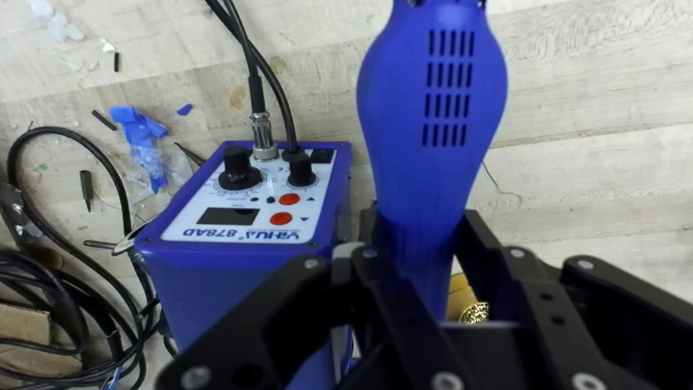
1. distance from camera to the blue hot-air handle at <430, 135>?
13.0 centimetres
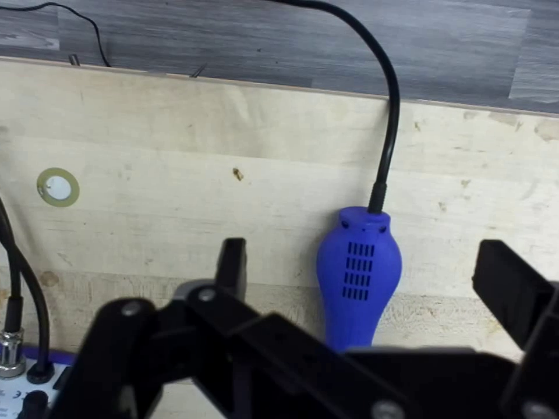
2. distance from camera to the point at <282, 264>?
30.5 centimetres
